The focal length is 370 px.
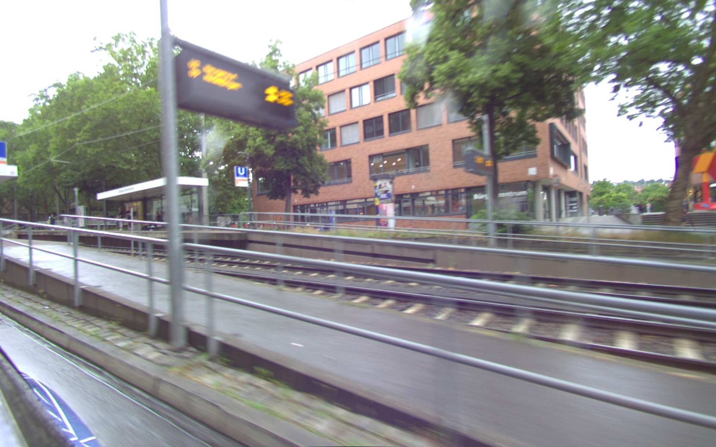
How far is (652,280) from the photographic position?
8566 millimetres

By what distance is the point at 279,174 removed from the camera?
26.9 m

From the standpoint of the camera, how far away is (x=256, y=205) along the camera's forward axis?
142 ft

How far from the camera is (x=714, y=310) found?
6.01 metres

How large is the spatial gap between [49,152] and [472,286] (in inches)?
1697

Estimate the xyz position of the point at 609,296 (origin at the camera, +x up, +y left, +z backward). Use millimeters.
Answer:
(-1350, -4789, -6921)

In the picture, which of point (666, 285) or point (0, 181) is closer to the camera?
point (666, 285)

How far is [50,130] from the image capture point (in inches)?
1285

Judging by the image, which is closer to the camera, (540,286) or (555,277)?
(540,286)

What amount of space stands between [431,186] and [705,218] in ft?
57.9

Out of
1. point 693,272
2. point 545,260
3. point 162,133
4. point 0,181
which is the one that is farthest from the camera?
point 0,181

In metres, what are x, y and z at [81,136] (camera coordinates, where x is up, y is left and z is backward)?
(6.47, 21.05, -28.93)

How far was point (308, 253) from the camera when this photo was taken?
49.3 feet

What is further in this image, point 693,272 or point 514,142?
point 514,142

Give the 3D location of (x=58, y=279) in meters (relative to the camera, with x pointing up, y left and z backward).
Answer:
(-0.96, 5.02, -6.35)

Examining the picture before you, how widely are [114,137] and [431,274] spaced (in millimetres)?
34410

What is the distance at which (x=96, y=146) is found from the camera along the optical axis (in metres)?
28.9

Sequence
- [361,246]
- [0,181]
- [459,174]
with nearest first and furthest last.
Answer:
[361,246], [0,181], [459,174]

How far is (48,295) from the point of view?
21.3ft

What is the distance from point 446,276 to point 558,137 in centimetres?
2580

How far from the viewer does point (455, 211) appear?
1390 inches

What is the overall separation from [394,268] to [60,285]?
319 inches

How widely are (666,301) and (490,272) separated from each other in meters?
4.27
